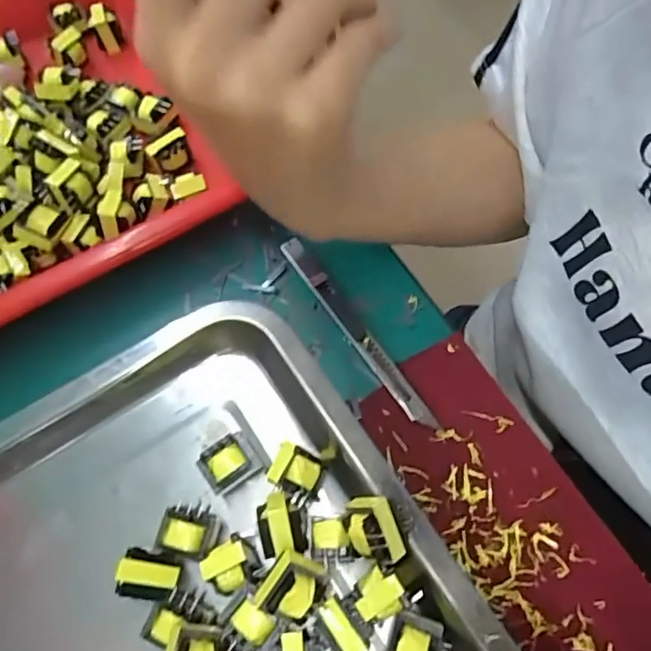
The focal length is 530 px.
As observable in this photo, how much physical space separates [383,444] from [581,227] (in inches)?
6.31

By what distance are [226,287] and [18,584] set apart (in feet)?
0.569

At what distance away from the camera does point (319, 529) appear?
228 mm

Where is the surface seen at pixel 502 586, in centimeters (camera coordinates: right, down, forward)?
(7.7, 11.4, 22.8)

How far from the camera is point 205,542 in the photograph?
0.764 feet

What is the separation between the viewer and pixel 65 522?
25.3 centimetres

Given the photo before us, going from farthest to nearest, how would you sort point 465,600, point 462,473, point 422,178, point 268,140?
point 422,178, point 462,473, point 465,600, point 268,140

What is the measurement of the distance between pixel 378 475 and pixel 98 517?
135mm

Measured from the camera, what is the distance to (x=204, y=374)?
27.6 cm

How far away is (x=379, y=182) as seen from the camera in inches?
10.58

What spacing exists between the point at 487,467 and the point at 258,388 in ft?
0.387

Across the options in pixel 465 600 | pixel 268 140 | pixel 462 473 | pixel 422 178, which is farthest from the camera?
pixel 422 178

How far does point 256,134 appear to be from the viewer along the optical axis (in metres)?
0.190

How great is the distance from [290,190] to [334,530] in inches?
5.71

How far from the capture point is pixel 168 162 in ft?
1.074

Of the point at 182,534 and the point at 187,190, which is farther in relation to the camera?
the point at 187,190

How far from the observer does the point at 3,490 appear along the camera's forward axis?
0.835 feet

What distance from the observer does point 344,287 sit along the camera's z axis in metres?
0.294

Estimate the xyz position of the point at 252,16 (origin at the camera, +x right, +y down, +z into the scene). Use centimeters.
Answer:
(-2.4, -10.3, 17.9)

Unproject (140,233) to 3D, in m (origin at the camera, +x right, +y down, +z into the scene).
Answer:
(-0.097, -0.048, 0.282)

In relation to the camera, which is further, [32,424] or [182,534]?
[32,424]

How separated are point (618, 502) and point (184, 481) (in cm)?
24.7

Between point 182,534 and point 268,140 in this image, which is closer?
point 268,140
